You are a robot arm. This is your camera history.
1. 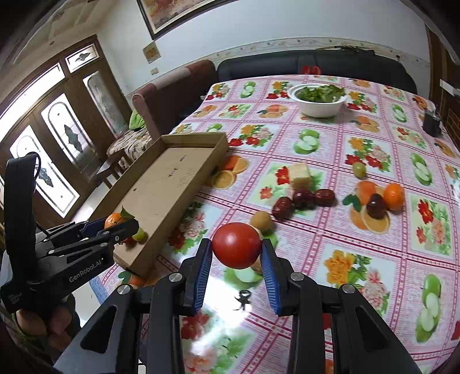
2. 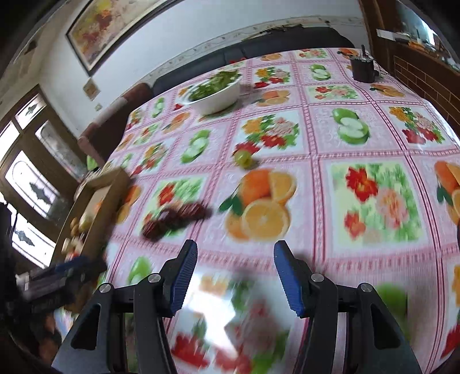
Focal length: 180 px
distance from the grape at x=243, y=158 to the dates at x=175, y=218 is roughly 103 mm
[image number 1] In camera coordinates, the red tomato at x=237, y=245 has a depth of 108 mm.
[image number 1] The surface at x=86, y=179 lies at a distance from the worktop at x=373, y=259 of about 3428 mm.
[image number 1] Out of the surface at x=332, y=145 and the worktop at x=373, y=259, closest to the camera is the worktop at x=373, y=259.
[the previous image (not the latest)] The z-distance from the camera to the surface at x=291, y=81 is 458 mm.
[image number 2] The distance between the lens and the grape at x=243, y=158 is 203 mm.
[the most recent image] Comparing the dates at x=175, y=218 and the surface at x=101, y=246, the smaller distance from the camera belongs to the dates at x=175, y=218.
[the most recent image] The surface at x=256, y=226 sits 162 mm from the camera.
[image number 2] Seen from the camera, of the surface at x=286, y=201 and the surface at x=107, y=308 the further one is the surface at x=286, y=201.
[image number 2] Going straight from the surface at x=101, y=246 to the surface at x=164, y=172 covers 175 mm.
